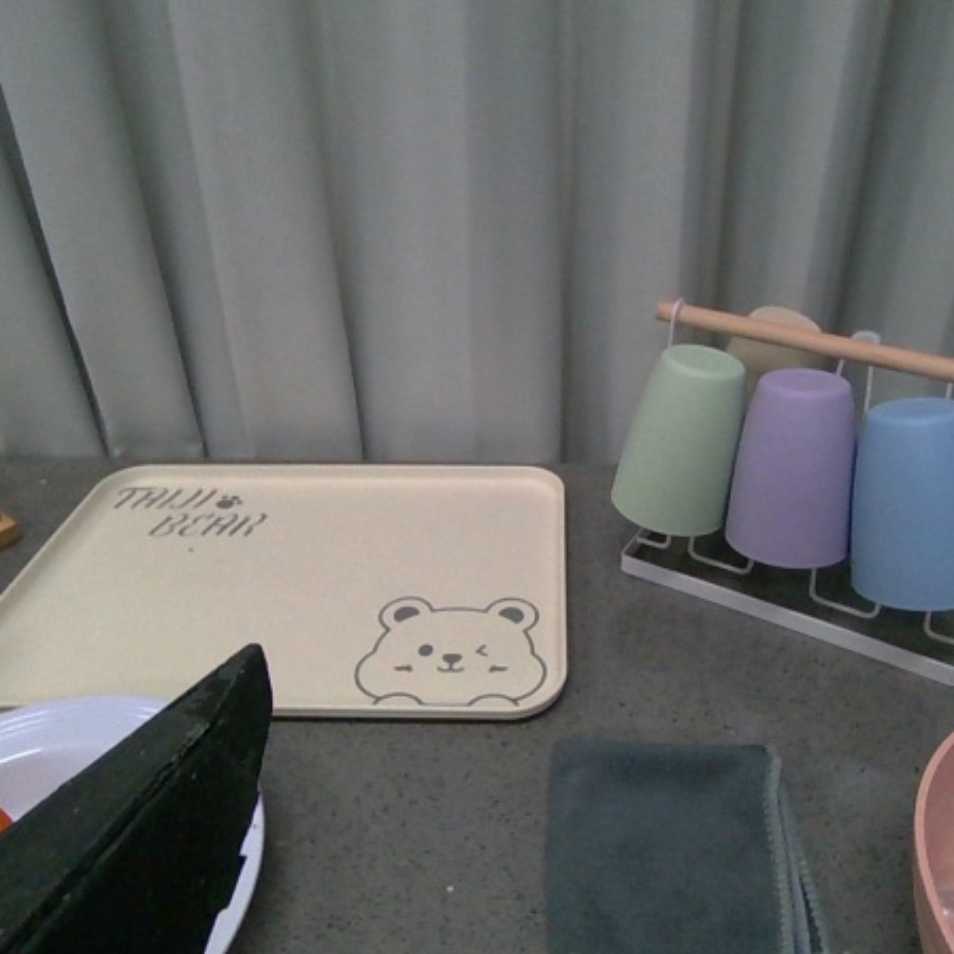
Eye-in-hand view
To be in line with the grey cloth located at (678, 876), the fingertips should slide 6 centimeters right.
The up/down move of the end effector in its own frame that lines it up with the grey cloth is 29 centimeters down.
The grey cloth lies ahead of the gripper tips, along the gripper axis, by 17 centimeters.
